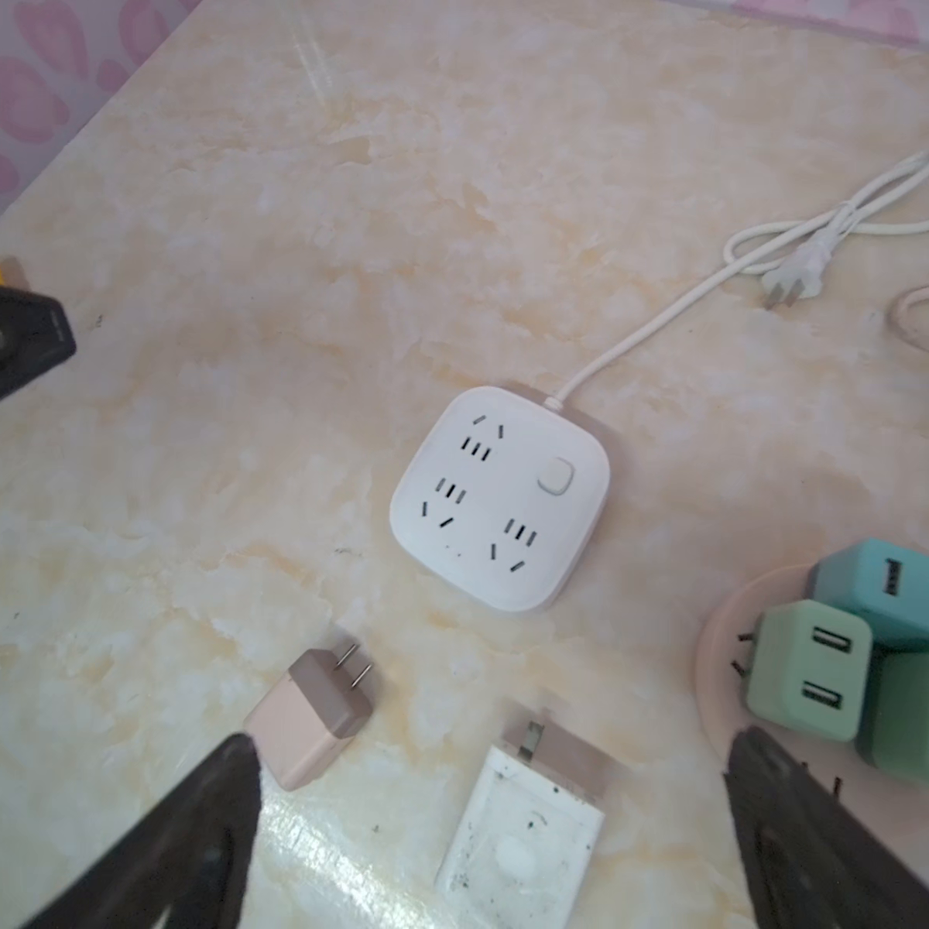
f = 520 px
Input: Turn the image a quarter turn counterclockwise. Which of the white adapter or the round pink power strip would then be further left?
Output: The round pink power strip.
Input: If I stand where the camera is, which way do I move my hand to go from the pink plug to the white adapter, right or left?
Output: Right.
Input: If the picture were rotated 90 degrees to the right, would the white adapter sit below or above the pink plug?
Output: Below.
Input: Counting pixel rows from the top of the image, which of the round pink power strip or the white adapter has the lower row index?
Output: The round pink power strip.
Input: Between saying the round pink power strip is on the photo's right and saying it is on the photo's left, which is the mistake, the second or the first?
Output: The second.
